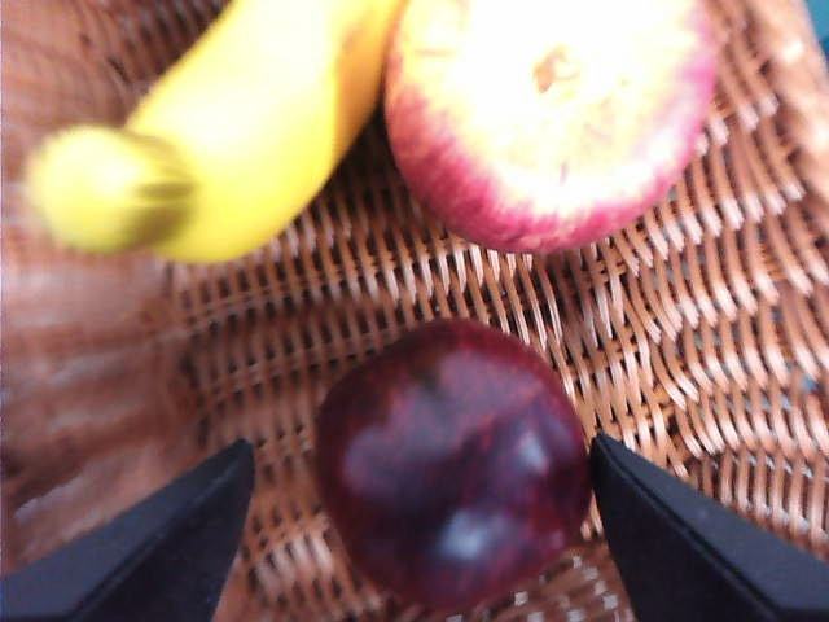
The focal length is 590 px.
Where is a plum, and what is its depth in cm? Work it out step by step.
Location: (454, 464)
Endpoints: (392, 343), (513, 587)
Size in the image = sqrt((513 - 392)^2 + (587 - 343)^2) = 272 px
True size: about 5.2 cm
Depth = focal length * true size / size in the image = 590 * 5.2 / 272 = 11.3 cm
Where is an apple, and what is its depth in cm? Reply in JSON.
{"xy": [552, 118], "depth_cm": 11.4}
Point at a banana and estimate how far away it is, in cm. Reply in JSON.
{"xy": [206, 144], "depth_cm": 10.0}
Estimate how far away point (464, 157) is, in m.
0.12
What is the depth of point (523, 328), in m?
0.17
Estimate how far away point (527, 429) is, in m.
0.11
